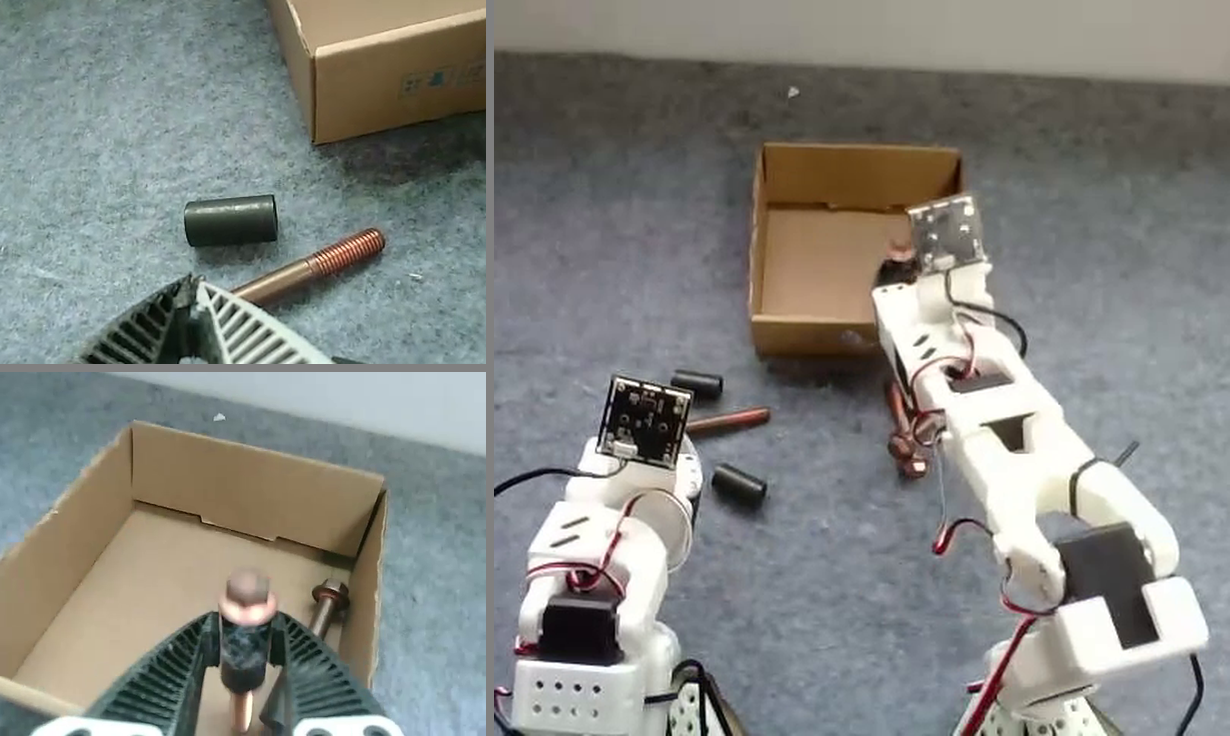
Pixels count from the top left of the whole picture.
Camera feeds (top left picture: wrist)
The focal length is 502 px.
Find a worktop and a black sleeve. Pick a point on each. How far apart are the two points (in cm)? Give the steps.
Worktop: pixel (33, 113), depth ≈ 25.3 cm
Black sleeve: pixel (231, 222), depth ≈ 18.7 cm
Offset in the image plane ≈ 11.1 cm
Depth offset = 25.3 - 18.7 = 6.6 cm
Total distance = √(offset in the image plane² + depth offset²) = √(11.1² + 6.6²) = 12.9 cm
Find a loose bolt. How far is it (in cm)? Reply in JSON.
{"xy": [312, 266], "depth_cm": 18.0}
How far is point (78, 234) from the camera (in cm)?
21.3
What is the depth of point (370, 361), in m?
0.169
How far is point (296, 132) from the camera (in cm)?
21.9
